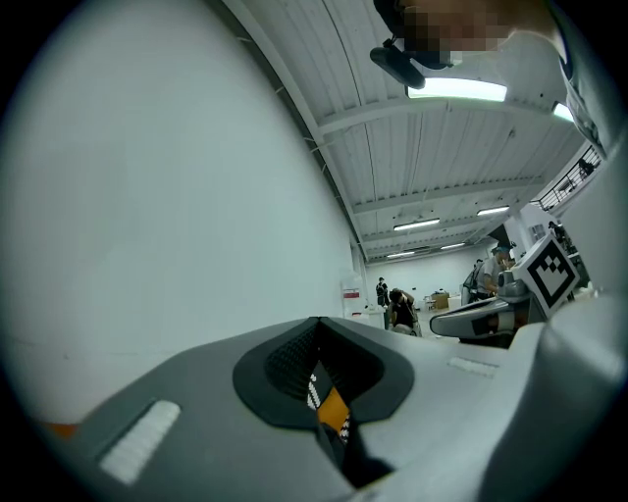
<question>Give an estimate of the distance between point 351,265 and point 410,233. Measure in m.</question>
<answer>2.63 m</answer>
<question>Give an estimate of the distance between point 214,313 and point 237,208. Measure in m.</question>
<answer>0.37 m</answer>
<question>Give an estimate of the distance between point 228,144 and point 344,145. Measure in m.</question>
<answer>1.63 m</answer>
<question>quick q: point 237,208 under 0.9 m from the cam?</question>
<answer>yes</answer>
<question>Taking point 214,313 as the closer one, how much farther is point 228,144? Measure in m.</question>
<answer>0.13 m</answer>
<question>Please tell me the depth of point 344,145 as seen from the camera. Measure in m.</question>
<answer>1.64 m</answer>
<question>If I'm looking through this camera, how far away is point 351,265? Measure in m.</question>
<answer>2.72 m</answer>
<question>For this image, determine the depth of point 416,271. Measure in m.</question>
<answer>4.94 m</answer>
